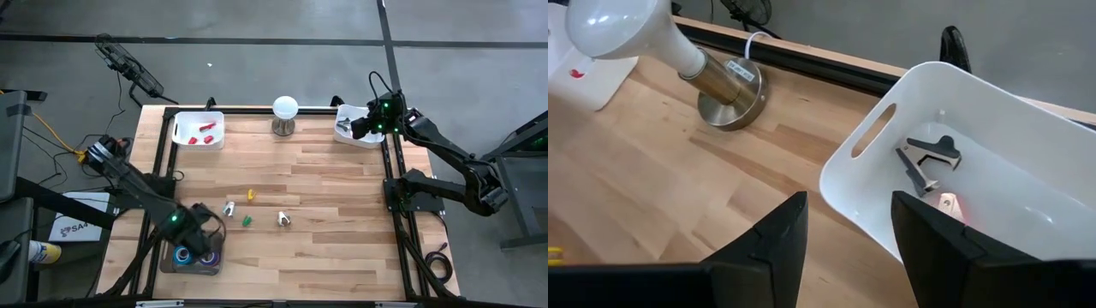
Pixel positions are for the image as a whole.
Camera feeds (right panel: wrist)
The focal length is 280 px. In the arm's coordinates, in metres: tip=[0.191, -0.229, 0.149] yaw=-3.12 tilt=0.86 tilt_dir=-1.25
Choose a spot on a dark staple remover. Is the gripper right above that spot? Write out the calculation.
Dark staple remover: at (944, 147)
Spot straight below the gripper: (898, 248)
Offset right in the picture ≈ 0.050 m
Offset up in the picture ≈ 0.076 m
Picture right, in the arm's axes = (cos(yaw), sin(yaw)) = (cos(-3.12), sin(-3.12)) = (-1.000, -0.022)
Picture up, in the arm's axes = (-sin(yaw), cos(yaw)) = (0.022, -1.000)
Move = offset right × picture right + offset up × picture up = 0.050 × (-1.000, -0.022) + 0.076 × (0.022, -1.000) = (-0.048, -0.077) m
Target = tip + move = (0.191, -0.229) + (-0.048, -0.077) = (0.143, -0.306) m
Distance to move = √((-0.048)² + (-0.077)²) = 0.091 m
Lined up (within 0.02 m)? 0.091 ≥ 0.02, so no
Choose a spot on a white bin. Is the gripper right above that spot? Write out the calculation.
White bin: at (993, 112)
Spot straight below the gripper: (898, 248)
Offset right in the picture ≈ 0.086 m
Offset up in the picture ≈ 0.087 m
Picture right, in the arm's axes = (cos(yaw), sin(yaw)) = (cos(-3.12), sin(-3.12)) = (-1.000, -0.022)
Picture up, in the arm's axes = (-sin(yaw), cos(yaw)) = (0.022, -1.000)
Move = offset right × picture right + offset up × picture up = 0.086 × (-1.000, -0.022) + 0.087 × (0.022, -1.000) = (-0.084, -0.089) m
Target = tip + move = (0.191, -0.229) + (-0.084, -0.089) = (0.107, -0.318) m
Distance to move = √((-0.084)² + (-0.089)²) = 0.122 m
Lined up (within 0.02 m)? 0.122 ≥ 0.02, so no
